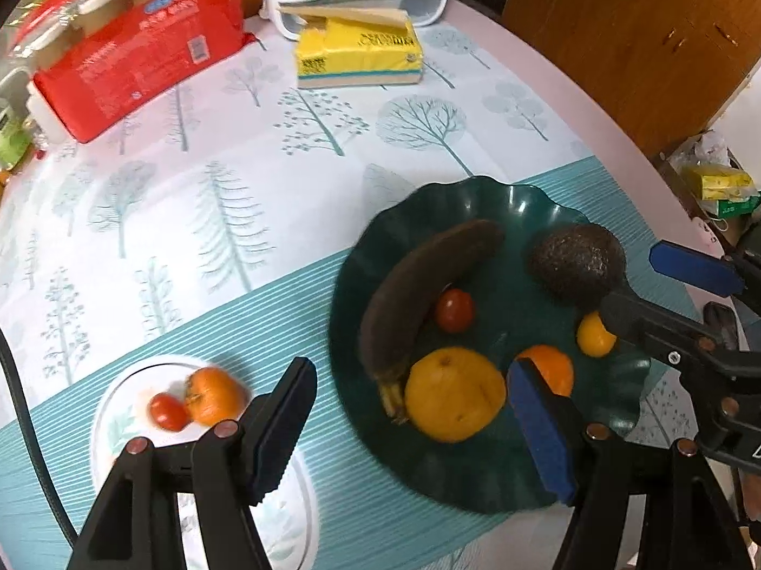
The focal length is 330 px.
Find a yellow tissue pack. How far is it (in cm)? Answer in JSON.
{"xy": [359, 53], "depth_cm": 27.9}
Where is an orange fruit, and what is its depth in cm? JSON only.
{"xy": [212, 394], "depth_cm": 16.1}
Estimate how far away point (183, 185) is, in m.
0.25
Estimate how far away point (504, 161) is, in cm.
29.6
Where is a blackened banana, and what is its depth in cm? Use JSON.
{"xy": [426, 280], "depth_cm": 20.2}
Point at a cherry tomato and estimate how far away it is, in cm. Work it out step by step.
Position in the image: (454, 311)
Edges: (453, 288), (453, 332)
Apparent span = 332 − 288 = 44 px
Physical span ≈ 2.7 cm
Distance = focal length × physical span ÷ apparent span = 330 × 2.7 ÷ 44 = 20.3 cm
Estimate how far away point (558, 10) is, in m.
1.23
